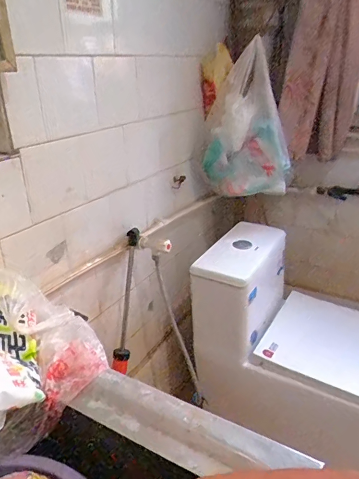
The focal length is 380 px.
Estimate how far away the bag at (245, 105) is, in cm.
106.1
